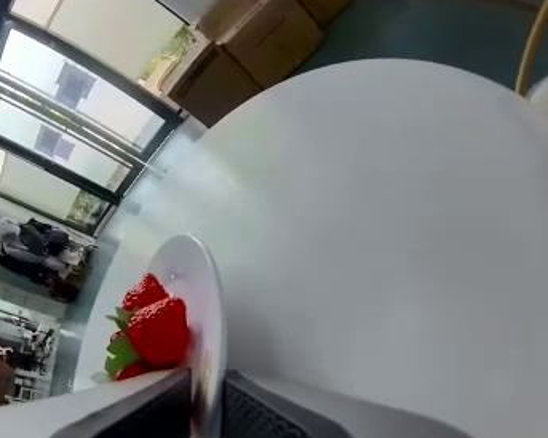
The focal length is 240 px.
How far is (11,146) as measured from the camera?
1905 millimetres

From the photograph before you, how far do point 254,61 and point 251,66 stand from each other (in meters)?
0.04

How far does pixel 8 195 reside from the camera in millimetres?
2203

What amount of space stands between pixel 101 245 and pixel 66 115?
181.1 cm

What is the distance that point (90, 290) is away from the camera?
7.834 ft

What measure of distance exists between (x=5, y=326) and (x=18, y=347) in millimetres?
630

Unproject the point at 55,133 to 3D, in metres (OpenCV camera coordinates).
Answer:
(-2.580, -1.180, 2.148)

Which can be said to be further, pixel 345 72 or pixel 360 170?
pixel 345 72

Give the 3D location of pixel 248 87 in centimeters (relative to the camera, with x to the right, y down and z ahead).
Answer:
(-13.6, -89.6, 157.7)

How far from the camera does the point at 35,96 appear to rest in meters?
1.79

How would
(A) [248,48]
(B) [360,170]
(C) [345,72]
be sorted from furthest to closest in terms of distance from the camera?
(A) [248,48], (C) [345,72], (B) [360,170]

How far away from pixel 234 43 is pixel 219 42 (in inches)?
5.26

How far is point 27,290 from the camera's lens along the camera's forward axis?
2.48m

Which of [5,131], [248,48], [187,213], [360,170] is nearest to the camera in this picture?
[360,170]

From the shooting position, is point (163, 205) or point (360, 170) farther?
point (163, 205)

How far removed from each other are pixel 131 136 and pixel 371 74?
321.0cm

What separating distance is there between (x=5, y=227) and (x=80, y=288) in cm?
144.4

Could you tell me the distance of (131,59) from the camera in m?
2.12

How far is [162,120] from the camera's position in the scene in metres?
2.67

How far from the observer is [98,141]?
96.90 inches

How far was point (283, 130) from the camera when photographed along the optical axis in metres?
0.22

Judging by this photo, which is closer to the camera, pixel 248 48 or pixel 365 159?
pixel 365 159

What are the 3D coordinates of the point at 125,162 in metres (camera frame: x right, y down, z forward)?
(-1.897, -0.808, 2.766)
